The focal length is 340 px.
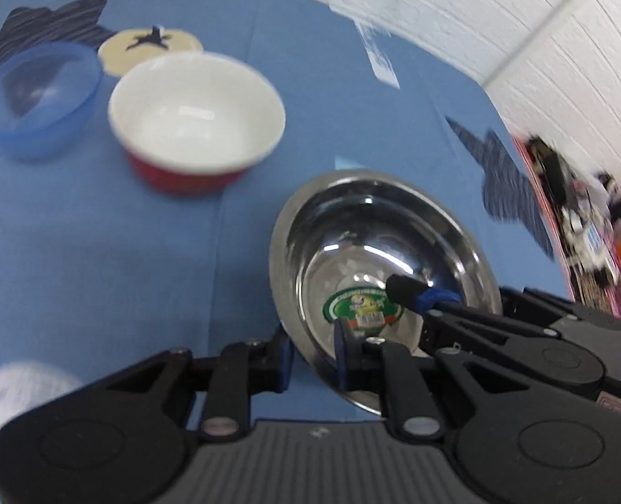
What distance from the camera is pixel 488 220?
13.76 inches

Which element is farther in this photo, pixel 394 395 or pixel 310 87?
pixel 310 87

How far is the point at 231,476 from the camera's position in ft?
0.155

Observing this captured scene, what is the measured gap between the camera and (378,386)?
100 mm

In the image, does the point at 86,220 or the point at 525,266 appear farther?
the point at 525,266

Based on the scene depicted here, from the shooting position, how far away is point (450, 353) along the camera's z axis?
3.69 inches

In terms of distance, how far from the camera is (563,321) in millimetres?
159

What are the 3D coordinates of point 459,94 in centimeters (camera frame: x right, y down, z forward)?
(24.9, -26.5, 49.5)

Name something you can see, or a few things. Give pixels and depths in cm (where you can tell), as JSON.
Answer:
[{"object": "blue-clothed worktop", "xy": [82, 260], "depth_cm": 16.9}, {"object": "red bowl", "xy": [196, 126], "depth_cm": 22.7}, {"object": "steel bowl", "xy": [372, 254], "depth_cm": 21.2}, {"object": "blue plastic bowl", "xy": [36, 98]}]

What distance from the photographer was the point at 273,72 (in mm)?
313

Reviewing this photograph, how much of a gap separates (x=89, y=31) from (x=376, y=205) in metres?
0.337

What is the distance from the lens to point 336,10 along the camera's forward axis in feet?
1.521

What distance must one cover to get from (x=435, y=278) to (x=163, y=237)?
0.563 ft

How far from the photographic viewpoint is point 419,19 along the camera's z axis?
0.485 metres

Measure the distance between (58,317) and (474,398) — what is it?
195 millimetres

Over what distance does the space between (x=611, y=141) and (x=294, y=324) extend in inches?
44.01

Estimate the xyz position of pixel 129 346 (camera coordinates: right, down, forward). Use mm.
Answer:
(-98, 51, 163)

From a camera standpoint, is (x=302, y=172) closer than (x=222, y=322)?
No
